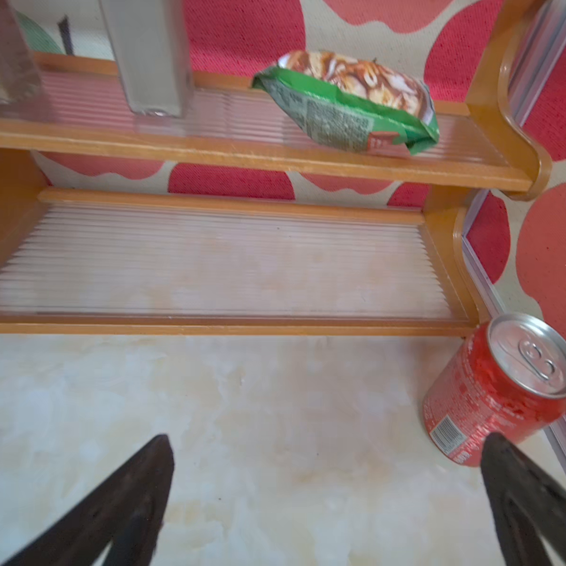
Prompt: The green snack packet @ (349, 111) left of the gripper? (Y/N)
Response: N

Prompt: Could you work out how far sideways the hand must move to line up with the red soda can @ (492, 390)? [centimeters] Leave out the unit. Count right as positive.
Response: +10.4

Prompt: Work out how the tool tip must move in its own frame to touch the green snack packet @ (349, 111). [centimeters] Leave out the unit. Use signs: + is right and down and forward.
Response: [+1.6, -8.4, +15.9]

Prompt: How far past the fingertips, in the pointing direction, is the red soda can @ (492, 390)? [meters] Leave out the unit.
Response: 0.084

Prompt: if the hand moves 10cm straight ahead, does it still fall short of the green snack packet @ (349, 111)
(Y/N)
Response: Y

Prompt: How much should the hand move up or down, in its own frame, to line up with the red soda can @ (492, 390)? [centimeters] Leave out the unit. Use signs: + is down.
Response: +5.9

